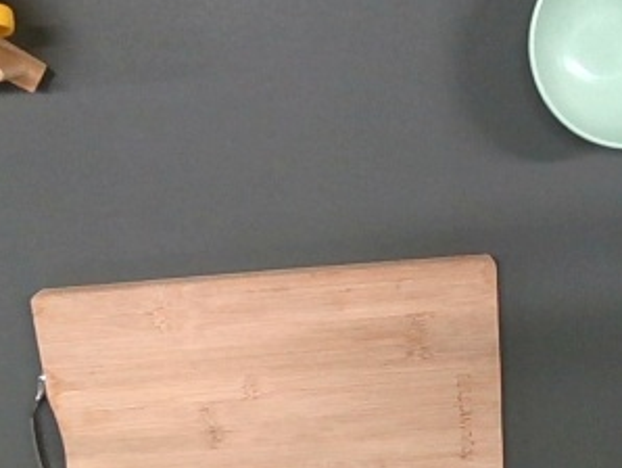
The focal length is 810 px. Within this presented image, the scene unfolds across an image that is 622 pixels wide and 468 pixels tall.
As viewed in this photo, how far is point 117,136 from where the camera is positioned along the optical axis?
56.3 cm

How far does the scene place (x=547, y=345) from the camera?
0.593 metres

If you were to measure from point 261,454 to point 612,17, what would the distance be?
393 millimetres

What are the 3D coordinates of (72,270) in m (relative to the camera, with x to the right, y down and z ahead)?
(-0.172, 0.026, 0.587)

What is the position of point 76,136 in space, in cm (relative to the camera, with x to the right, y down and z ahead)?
(-16.3, -6.8, 56.4)

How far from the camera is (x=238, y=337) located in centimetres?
58.1

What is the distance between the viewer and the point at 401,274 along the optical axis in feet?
1.866

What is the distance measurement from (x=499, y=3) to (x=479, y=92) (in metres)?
0.061

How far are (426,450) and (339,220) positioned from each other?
0.184m

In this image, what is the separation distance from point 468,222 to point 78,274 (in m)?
0.283

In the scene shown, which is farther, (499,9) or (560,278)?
(560,278)

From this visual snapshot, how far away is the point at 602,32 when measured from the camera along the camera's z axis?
1.731ft

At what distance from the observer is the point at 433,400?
1.936 ft

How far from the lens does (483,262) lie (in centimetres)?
56.7

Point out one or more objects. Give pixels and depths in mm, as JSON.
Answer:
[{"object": "board", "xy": [276, 414], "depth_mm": 595}]

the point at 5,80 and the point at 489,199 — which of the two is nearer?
the point at 5,80

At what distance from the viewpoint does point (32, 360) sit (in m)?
0.604
